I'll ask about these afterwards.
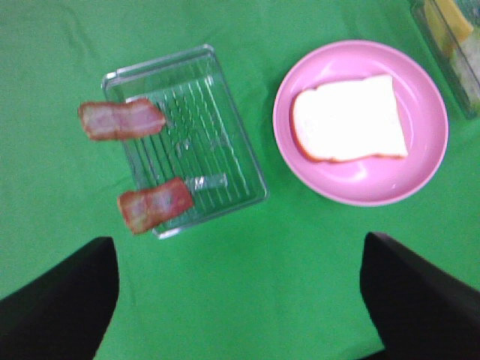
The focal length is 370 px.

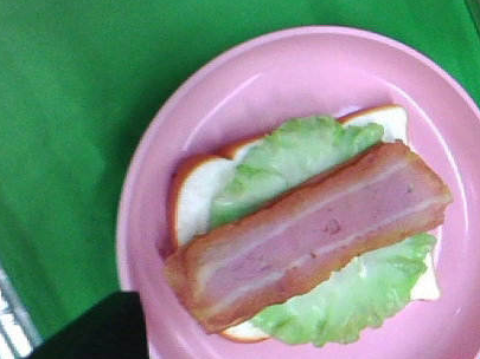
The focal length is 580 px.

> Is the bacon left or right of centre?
Right.
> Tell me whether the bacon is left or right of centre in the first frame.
Left.
